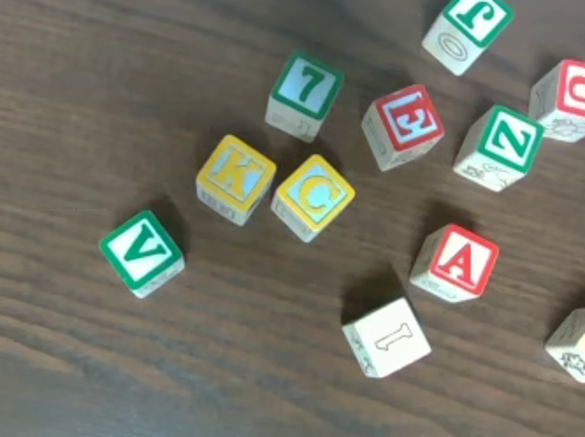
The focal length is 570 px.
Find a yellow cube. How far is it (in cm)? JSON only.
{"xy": [313, 195], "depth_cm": 28.3}
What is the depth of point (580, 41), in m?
0.34
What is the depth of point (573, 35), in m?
0.34
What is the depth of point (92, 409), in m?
0.29
